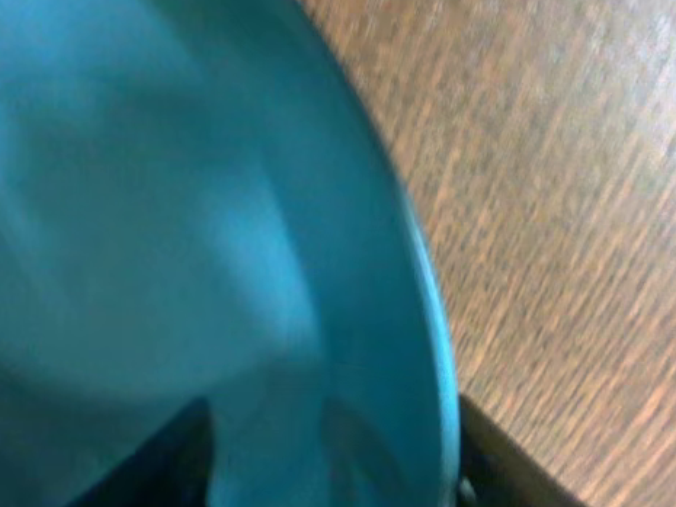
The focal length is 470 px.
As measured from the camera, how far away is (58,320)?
12.1 centimetres

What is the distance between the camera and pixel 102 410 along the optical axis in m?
0.125

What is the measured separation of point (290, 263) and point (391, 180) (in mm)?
29

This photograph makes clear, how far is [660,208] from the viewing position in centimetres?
9.0

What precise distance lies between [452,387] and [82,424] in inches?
3.96

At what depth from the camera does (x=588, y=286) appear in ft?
0.321

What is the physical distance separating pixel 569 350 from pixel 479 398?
0.023 m

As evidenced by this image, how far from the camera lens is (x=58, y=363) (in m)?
0.124

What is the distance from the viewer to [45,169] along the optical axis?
11.0 centimetres

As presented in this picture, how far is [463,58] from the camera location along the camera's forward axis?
3.58 inches

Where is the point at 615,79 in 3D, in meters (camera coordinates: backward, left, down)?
(-0.086, -0.049, -0.031)

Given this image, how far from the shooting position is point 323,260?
0.341 feet

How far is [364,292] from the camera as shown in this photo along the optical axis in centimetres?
10.3

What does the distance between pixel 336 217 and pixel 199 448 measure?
0.052m

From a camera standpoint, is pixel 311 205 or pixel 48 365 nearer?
pixel 311 205

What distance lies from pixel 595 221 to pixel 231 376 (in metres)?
0.088

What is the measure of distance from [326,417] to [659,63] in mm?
97

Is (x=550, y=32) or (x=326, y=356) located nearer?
(x=550, y=32)

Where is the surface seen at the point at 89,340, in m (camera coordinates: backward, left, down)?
(-0.120, 0.065, 0.023)

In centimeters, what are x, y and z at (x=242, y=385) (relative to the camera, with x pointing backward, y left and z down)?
(-11.6, 2.4, 3.3)

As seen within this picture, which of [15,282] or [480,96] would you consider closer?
[480,96]
